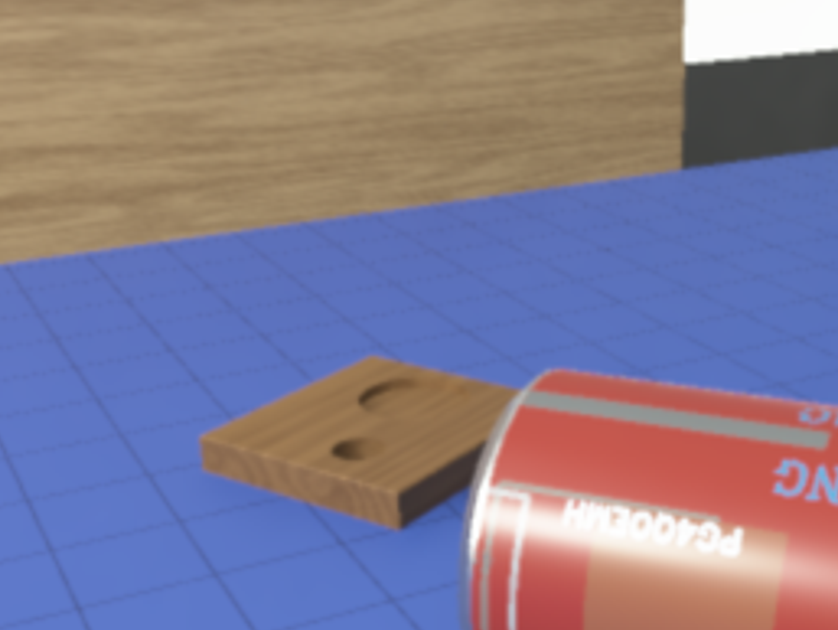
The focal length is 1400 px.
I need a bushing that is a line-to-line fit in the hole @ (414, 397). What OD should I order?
3.6cm.
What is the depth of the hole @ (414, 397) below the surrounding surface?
0.4cm.
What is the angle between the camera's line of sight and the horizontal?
19 degrees.
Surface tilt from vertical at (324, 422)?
90 degrees.
